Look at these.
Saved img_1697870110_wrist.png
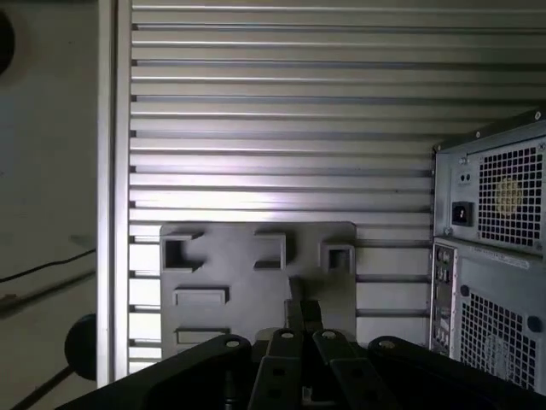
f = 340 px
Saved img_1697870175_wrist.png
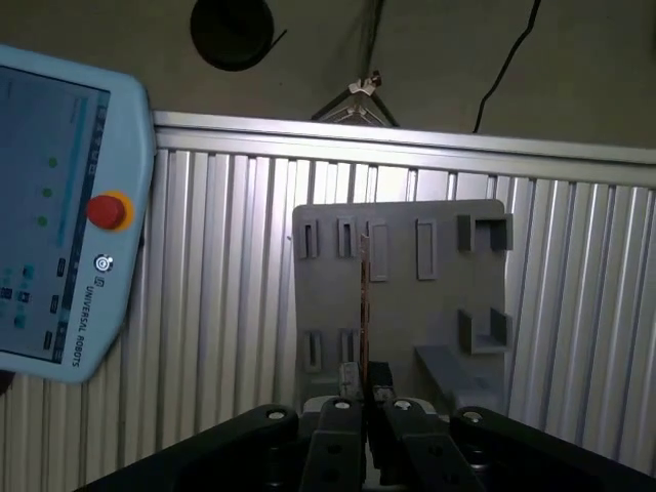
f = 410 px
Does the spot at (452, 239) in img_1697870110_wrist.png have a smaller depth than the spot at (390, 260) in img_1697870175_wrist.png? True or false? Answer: True.
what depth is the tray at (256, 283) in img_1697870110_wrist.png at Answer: 373 mm.
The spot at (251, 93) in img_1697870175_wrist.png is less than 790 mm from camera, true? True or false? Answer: False.
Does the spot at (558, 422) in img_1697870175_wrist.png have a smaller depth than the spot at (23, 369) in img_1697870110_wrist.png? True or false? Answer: True.
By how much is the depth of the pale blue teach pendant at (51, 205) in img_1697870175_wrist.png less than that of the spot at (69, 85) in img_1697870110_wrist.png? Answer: 820 mm.
